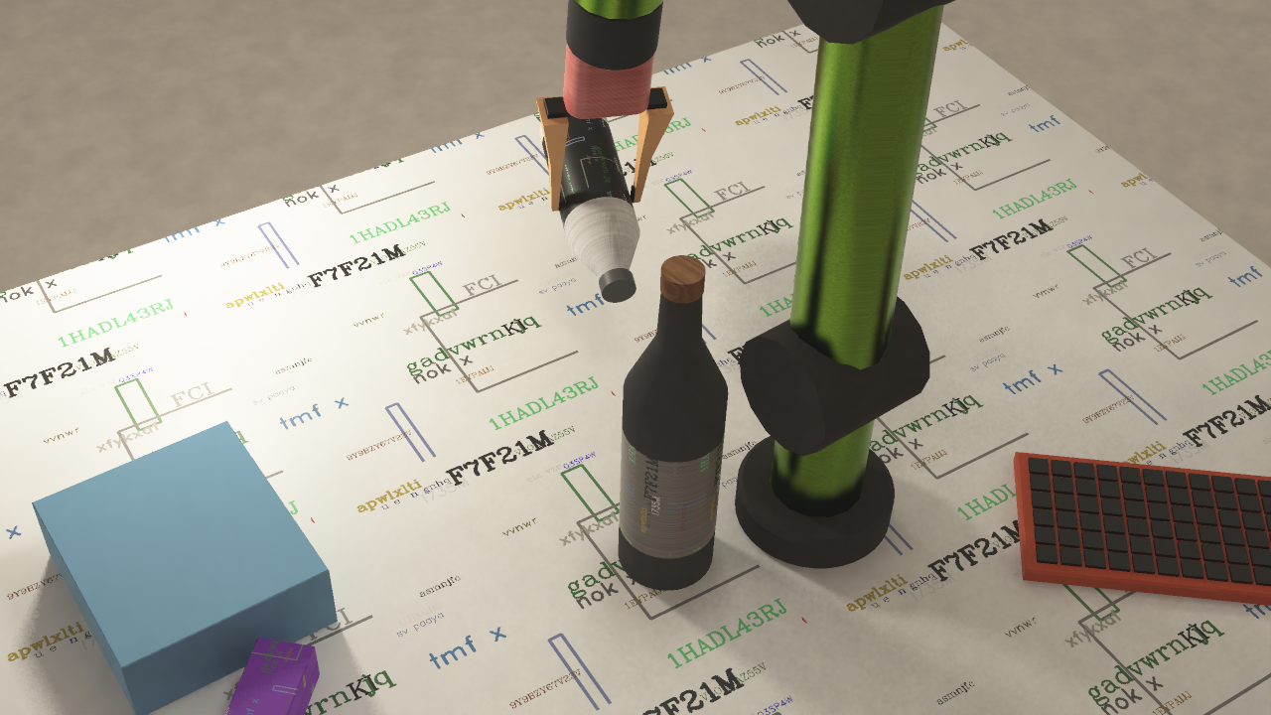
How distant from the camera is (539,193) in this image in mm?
1626

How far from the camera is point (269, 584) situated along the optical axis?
118.7 cm

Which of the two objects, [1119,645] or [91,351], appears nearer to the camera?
[1119,645]

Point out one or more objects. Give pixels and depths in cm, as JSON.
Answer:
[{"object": "box", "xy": [185, 565], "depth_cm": 119.8}]

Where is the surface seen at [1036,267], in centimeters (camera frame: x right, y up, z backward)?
(38.7, 8.7, -156.4)

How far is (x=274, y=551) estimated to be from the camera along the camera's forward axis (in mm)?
1209

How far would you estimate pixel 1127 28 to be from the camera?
3.18 metres

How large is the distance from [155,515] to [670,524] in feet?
1.28

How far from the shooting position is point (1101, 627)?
1259mm

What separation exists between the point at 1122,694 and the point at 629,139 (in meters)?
0.77

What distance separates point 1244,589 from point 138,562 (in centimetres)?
84.9

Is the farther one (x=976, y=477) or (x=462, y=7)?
(x=462, y=7)

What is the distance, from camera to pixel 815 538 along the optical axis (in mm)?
1269

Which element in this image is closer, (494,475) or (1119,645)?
(1119,645)

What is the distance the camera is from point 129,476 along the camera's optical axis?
1258 mm

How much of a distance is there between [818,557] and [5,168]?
1986mm

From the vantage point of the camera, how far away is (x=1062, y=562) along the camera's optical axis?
1.28 m

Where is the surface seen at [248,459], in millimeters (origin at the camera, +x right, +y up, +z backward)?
(-304, -80, -1274)
